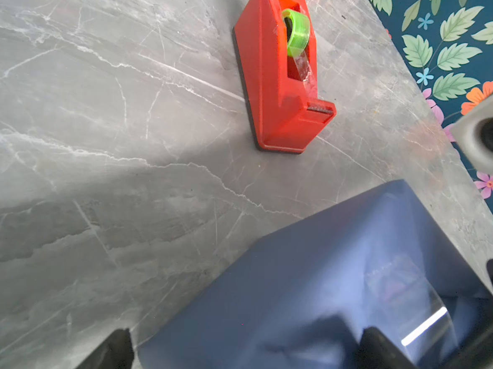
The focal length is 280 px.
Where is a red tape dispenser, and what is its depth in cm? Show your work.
Location: (280, 71)
Endpoints: (242, 74), (317, 59)
Size in the image = √((317 - 242)² + (74 - 59)²) = 76 px
Physical size ≈ 7.8 cm
Depth = focal length × physical size / size in the image = 280 × 7.8 / 76 = 28.7 cm
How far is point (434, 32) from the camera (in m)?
0.581
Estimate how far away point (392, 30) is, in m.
0.639
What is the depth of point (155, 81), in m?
0.254
